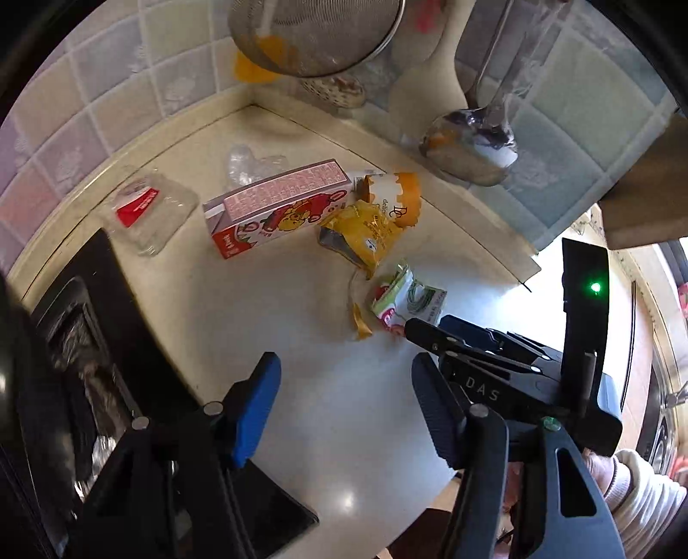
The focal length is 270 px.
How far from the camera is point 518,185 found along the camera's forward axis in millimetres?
213

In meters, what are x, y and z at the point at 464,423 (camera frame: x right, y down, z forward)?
(0.037, 0.041, 0.068)

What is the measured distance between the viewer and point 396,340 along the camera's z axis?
23.2 cm

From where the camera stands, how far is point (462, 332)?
213mm

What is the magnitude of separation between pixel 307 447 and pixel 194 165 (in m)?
0.358

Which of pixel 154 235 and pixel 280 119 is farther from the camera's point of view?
pixel 280 119

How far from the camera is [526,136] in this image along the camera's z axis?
0.169 m

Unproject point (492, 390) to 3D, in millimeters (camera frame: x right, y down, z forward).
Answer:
(75, 50, 112)

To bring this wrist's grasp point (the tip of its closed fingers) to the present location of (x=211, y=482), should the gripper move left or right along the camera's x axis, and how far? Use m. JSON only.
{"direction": "left", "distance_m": 0.031}

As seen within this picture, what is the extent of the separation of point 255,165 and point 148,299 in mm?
176

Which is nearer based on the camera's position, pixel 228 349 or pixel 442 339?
pixel 442 339

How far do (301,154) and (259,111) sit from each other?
0.495 feet

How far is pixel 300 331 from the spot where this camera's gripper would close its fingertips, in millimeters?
101

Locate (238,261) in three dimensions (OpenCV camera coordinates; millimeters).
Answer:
(-102, -29, 243)

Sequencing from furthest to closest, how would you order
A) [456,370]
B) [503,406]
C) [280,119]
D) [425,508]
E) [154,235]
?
[280,119]
[154,235]
[425,508]
[456,370]
[503,406]

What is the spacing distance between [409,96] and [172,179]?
0.303m

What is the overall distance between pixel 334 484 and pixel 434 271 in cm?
22.5

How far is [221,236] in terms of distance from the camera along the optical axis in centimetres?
20.4

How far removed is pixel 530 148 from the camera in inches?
6.86

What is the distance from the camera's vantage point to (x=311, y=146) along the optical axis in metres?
0.324

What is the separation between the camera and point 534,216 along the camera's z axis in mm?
221

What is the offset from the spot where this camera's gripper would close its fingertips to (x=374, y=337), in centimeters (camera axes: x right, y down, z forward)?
(2.8, 0.6, 10.0)

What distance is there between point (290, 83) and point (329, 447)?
0.447 metres

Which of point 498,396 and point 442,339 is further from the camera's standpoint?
point 442,339

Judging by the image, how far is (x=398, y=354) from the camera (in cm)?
22.7

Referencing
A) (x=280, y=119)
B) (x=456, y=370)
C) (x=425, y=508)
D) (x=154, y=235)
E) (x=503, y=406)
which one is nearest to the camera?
(x=503, y=406)

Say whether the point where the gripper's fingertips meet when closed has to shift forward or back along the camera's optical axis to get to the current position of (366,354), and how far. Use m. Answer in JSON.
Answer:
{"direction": "forward", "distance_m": 0.093}
